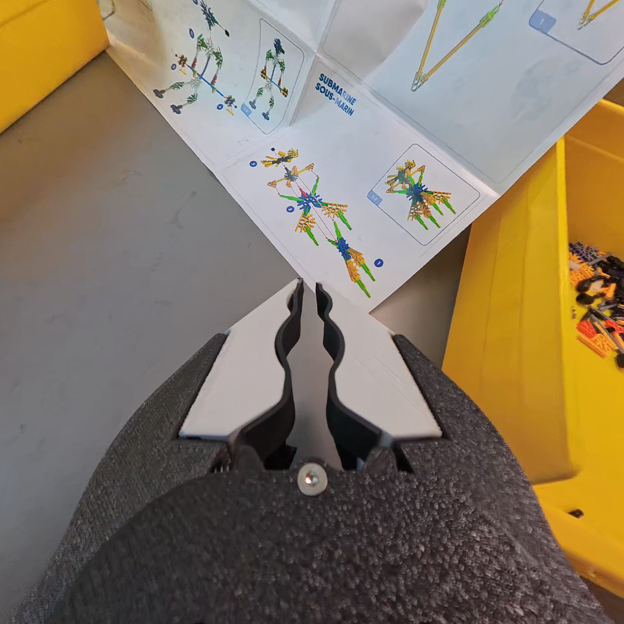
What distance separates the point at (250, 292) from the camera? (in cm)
approx. 19.3 centimetres
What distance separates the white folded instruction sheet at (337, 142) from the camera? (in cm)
approx. 22.8 centimetres
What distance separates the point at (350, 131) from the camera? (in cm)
approx. 22.3 centimetres
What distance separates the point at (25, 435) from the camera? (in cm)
approx. 13.6 centimetres
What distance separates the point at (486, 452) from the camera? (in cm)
approx. 6.1 centimetres
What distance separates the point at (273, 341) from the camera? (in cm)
approx. 9.3 centimetres
